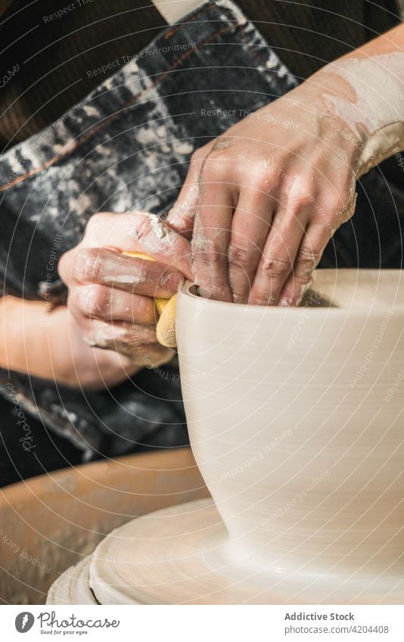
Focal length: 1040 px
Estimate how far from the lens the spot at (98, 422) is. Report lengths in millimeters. 797 mm
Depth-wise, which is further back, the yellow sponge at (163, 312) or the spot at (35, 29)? The spot at (35, 29)
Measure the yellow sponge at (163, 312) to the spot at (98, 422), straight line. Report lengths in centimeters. 19.2 cm
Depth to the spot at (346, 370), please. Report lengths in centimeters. 51.7 cm
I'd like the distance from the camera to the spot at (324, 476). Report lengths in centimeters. 53.5 cm
